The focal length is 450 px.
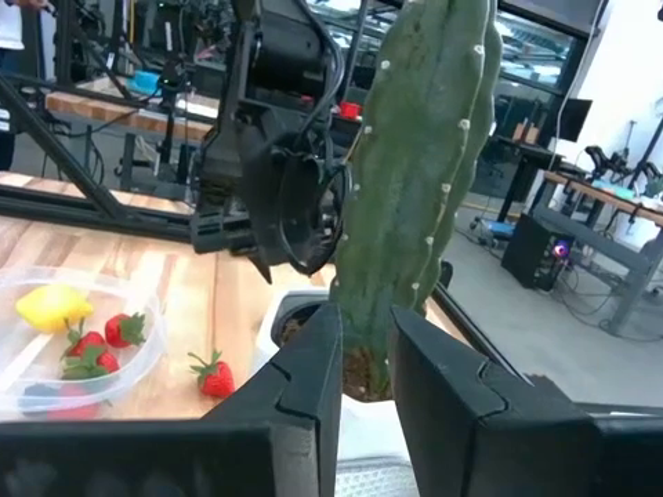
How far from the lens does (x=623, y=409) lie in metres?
2.20

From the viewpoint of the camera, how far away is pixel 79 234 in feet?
2.06

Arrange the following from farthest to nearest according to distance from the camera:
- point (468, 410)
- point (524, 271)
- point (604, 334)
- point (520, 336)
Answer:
1. point (524, 271)
2. point (604, 334)
3. point (520, 336)
4. point (468, 410)

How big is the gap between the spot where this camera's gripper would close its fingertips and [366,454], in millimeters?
164

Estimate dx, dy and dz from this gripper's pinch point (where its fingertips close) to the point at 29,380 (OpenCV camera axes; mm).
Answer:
(-228, 77, 213)

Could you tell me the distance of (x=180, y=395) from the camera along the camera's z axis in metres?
0.40

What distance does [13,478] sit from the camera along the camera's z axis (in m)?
0.04

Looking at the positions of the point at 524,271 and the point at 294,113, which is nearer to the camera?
the point at 294,113

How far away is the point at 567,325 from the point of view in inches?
117.92

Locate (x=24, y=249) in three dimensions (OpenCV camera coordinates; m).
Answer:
(-0.379, 0.001, 0.553)

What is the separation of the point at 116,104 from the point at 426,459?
183.0 cm

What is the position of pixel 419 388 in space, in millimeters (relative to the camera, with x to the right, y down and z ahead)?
(16, 26, 84)

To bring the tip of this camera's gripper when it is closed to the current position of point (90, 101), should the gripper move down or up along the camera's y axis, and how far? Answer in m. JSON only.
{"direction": "up", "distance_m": 0.541}

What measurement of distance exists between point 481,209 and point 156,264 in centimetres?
483.9

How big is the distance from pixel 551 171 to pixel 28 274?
382.3 cm

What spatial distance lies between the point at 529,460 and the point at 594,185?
3.89 m

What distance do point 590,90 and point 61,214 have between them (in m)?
5.08

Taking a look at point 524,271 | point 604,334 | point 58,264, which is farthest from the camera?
point 524,271

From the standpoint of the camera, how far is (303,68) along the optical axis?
367 mm

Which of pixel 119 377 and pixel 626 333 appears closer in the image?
pixel 119 377

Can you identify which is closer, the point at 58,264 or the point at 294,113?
the point at 294,113

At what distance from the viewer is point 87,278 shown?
456 millimetres

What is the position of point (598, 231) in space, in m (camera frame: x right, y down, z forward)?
(2.104, -0.135, 3.518)

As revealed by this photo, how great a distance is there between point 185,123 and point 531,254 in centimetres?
286.4

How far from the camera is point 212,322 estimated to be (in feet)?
1.69

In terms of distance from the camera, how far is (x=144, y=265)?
1.944ft

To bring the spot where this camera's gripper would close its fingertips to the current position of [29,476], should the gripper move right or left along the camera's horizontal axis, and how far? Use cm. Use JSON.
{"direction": "left", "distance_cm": 3.5}
